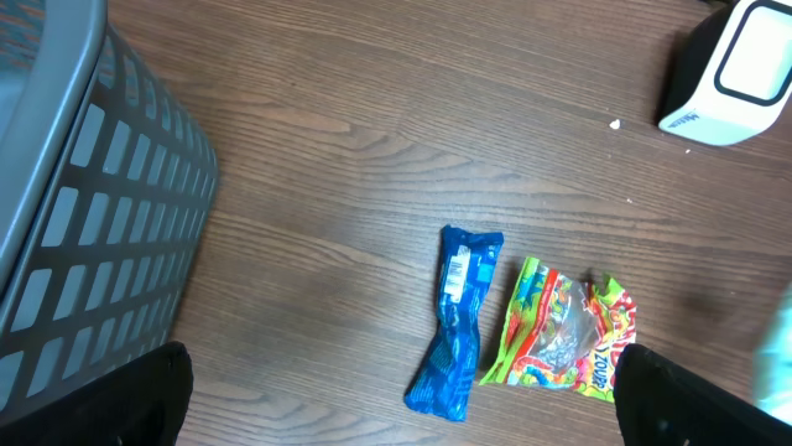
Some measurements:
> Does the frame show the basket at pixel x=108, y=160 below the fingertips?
No.
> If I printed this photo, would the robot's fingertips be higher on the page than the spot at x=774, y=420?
Yes.
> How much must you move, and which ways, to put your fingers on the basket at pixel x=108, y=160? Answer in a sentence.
The fingertips will meet the basket after a gripper-frame move of 0.144 m to the left, 0.013 m up and 0.122 m forward.
